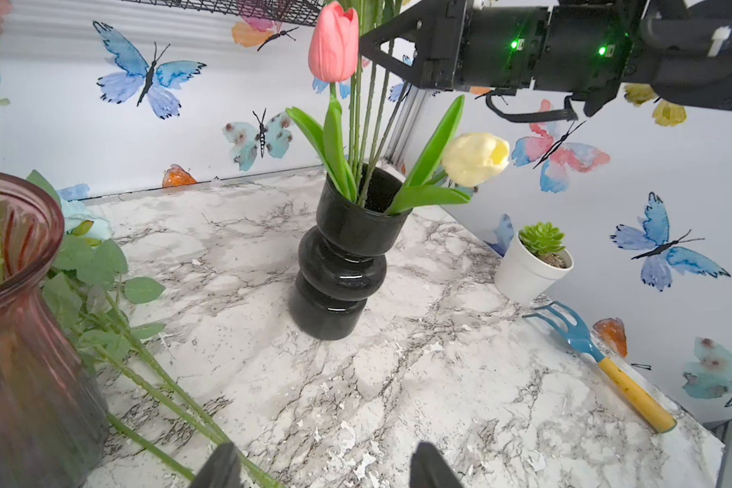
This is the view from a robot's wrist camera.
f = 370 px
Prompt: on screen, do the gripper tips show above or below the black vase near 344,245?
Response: Below.

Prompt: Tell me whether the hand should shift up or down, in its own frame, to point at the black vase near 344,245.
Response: Down.

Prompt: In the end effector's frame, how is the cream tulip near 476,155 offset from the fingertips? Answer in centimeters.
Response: 10.2 centimeters right; 3.0 centimeters up; 17.5 centimeters forward.

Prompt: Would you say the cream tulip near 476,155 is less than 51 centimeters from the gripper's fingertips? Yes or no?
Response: Yes.

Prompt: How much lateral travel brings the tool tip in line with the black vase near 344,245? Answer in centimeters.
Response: 2.6 centimeters right.

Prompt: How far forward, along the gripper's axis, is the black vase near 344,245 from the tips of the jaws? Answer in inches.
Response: About 10.6 inches.

